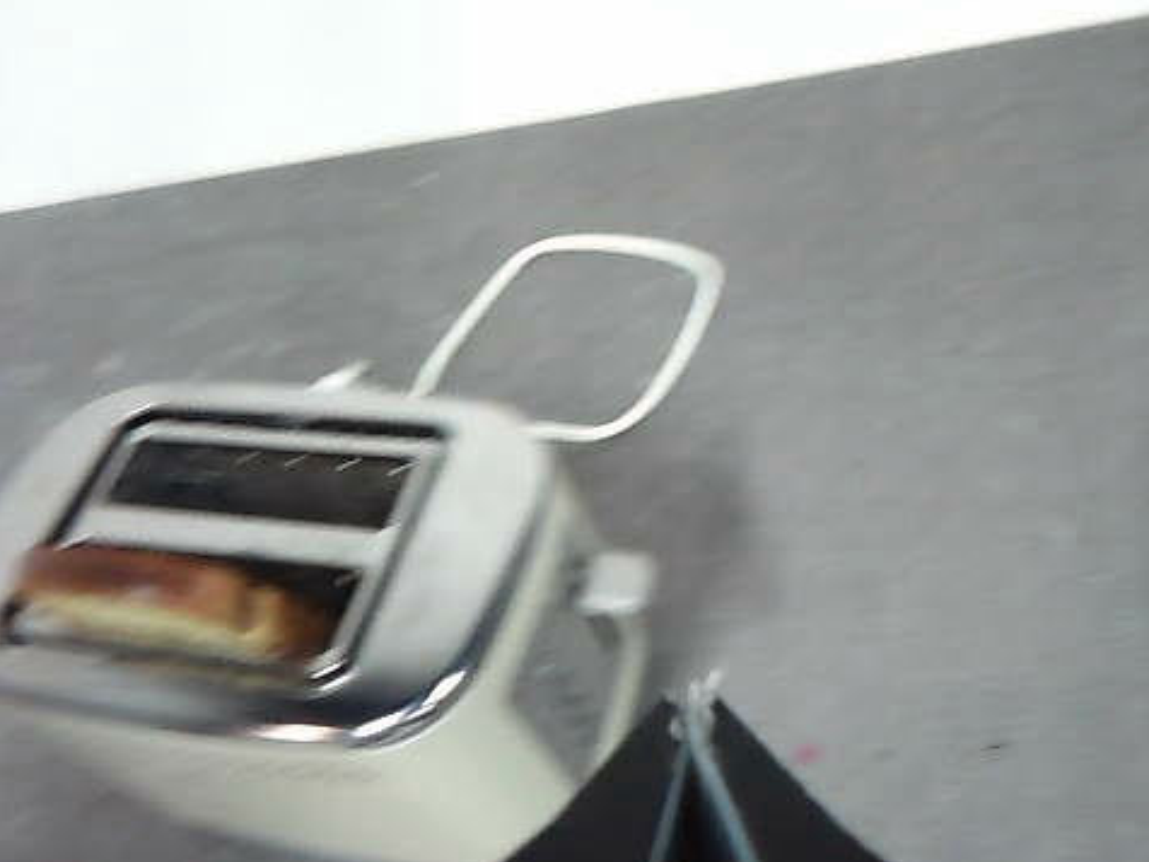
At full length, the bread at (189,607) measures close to 0.125 m.
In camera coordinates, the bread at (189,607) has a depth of 0.379 m.
